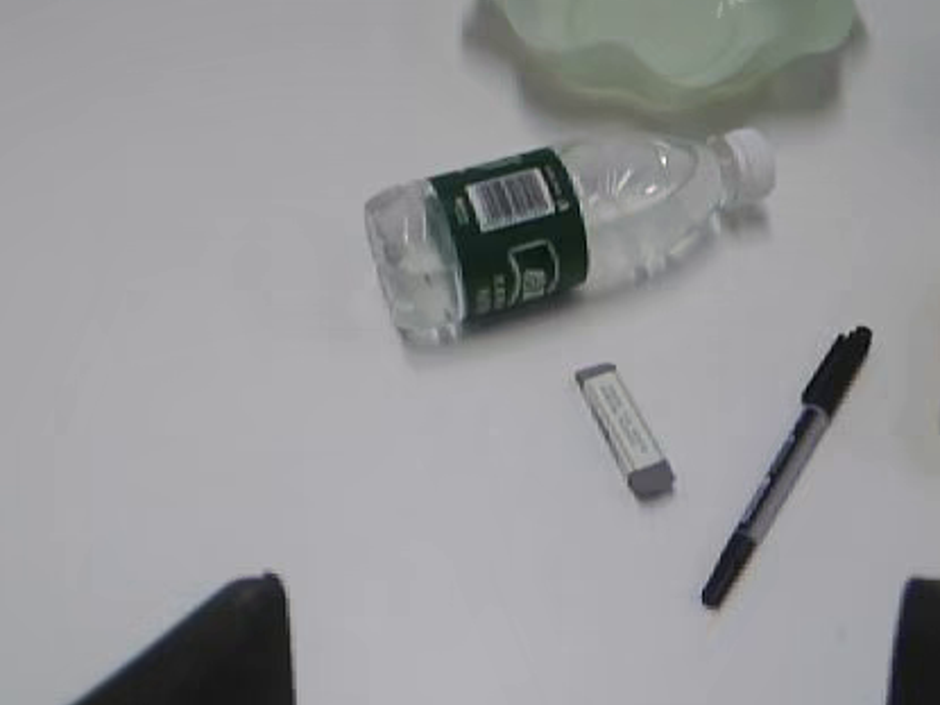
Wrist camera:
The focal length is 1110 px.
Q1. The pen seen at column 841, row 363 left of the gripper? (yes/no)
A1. No.

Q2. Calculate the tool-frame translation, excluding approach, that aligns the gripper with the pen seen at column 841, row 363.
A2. Right 0.107 m, then down 0.089 m.

